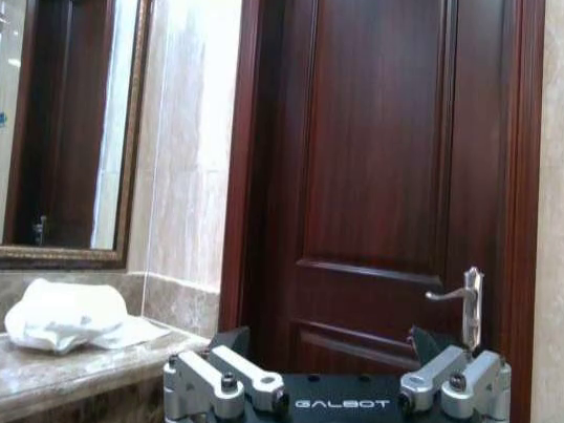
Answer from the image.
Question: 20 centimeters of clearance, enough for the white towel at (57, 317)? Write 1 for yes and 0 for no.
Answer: 1

